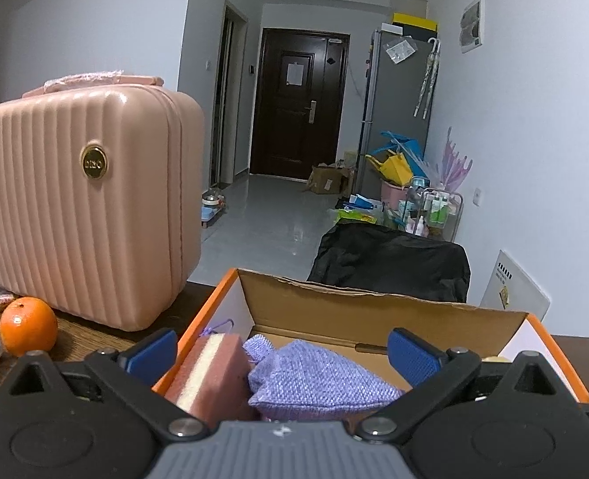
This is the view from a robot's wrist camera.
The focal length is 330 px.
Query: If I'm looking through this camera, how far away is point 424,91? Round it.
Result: 2.4 meters
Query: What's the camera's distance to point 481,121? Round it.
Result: 1.5 meters
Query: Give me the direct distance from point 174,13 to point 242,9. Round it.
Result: 1.5 meters
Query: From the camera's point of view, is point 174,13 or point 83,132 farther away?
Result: point 174,13
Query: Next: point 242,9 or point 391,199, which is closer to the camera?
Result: point 391,199
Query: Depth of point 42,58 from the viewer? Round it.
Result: 2.1 meters
